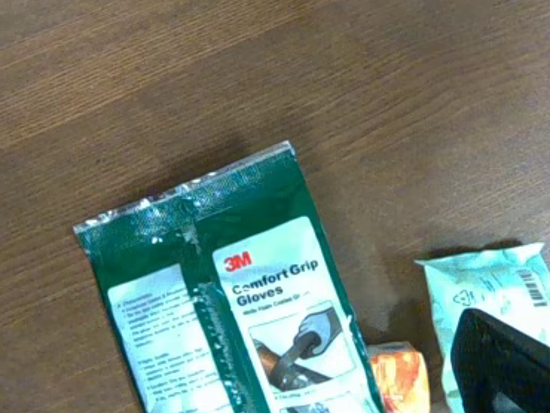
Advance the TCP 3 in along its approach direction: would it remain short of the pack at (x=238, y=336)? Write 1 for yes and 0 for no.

1

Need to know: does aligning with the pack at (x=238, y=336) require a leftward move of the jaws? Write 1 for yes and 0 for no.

0

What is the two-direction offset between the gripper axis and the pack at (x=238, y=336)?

right 0.5 in, then down 5.2 in

